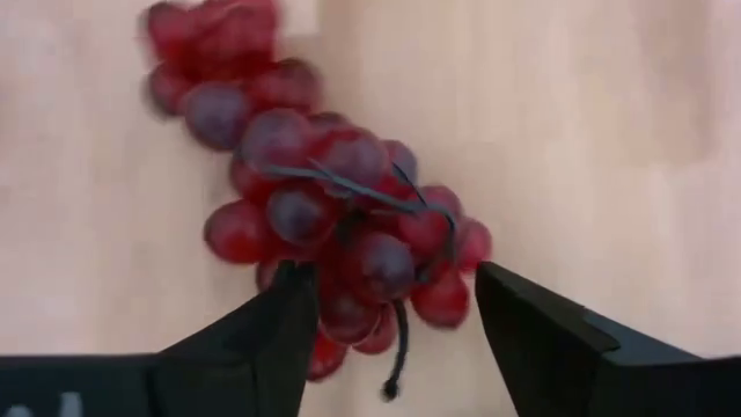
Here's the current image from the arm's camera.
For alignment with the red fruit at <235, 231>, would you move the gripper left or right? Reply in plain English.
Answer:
To line up with the red fruit at <235, 231>, the gripper must shift left.
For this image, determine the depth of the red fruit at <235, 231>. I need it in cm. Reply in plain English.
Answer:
Seen from the camera, the red fruit at <235, 231> lies at a depth of 10.6 cm.
